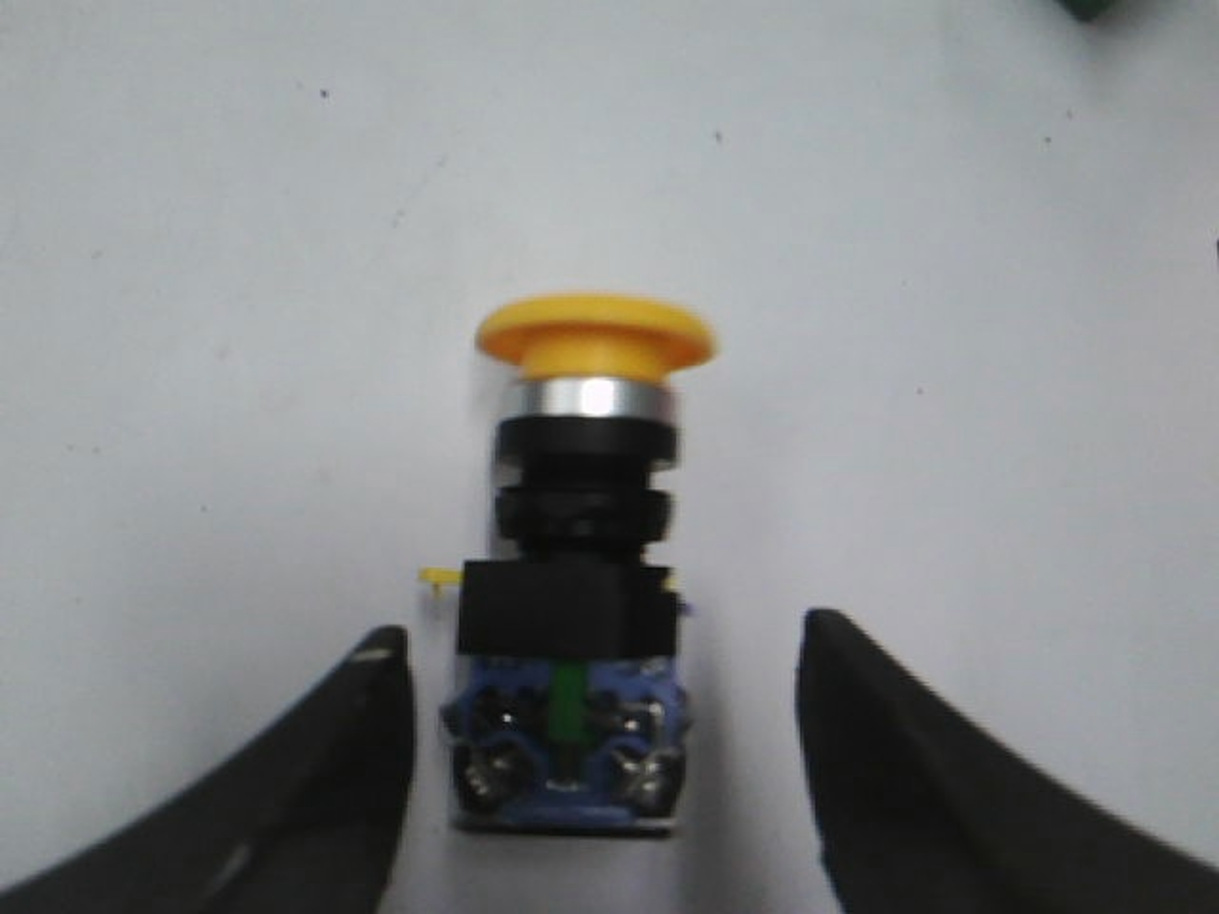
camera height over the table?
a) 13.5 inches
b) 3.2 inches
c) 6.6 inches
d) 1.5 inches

c

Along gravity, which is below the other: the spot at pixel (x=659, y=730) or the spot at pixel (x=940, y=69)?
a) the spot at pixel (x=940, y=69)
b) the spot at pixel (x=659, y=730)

a

